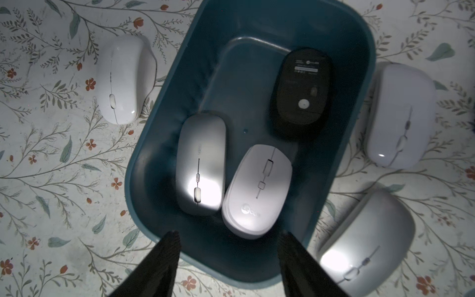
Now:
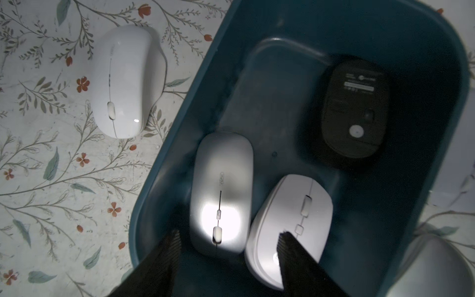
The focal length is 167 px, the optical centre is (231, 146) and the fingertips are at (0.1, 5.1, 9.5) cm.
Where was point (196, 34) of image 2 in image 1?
[180, 38]
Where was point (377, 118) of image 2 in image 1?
[320, 93]
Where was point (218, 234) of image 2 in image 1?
[198, 194]
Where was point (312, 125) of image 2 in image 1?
[271, 103]
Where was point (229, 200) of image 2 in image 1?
[206, 166]
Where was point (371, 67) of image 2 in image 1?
[317, 54]
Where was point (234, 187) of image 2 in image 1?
[211, 157]
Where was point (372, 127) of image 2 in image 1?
[316, 99]
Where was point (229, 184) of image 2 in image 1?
[206, 154]
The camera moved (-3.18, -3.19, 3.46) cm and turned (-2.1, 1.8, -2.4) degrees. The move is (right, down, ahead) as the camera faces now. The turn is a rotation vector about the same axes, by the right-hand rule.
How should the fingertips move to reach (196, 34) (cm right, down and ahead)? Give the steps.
Match in image 1: (180, 38)
Lens distortion: small
With the camera's turn undone = (180, 38) rotated by (2.1, -1.8, 2.4) degrees = (178, 26)
Disparity in x = 178 − 196 = -18 px
Pixels from centre = 178 − 231 = -53 px
Depth = (focal length × move right − pixels from centre × move ahead) / disparity = (167 × (-3.18) − (-53) × 3.46) / (-18) = (-531.06 − (-183.38)) / (-18) = -347.68 / (-18) = 19.3 cm
Right of the camera ≈ -4.0 cm
Down from the camera ≈ -12.1 cm
Offset = (right, down, depth) − fingertips = (-4.0, -12.1, 19.3) − (0.1, 5.1, 9.5) = (-4.1, -17.2, 9.8) cm
Between the fingers? no
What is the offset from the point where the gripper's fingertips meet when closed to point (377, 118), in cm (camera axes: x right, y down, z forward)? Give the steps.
Match in image 1: (320, 93)
Lens distortion: small
With the camera's turn undone = (320, 93) rotated by (2.1, -1.8, 2.4) degrees = (317, 91)
Disparity in x = 317 − 377 = -60 px
Pixels from centre = 317 − 231 = 86 px
Depth = (focal length × move right − pixels from centre × move ahead) / disparity = (167 × (-3.18) − 86 × 3.46) / (-60) = (-531.06 − 297.56) / (-60) = -828.62 / (-60) = 13.8 cm
Right of the camera ≈ 12.2 cm
Down from the camera ≈ -2.1 cm
Offset = (right, down, depth) − fingertips = (12.2, -2.1, 13.8) − (0.1, 5.1, 9.5) = (12.1, -7.2, 4.3) cm
Between the fingers? no
